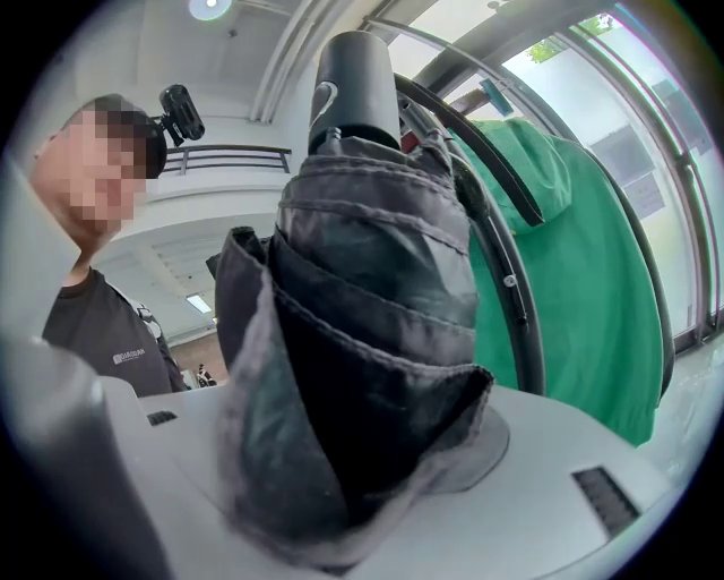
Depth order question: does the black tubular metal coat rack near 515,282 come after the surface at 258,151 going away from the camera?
no
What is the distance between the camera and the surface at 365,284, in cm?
6.7 centimetres
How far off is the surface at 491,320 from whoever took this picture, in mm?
213 millimetres
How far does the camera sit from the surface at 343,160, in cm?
6.6 centimetres
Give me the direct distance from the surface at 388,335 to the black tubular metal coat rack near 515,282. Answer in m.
0.088 metres
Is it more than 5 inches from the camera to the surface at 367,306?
no
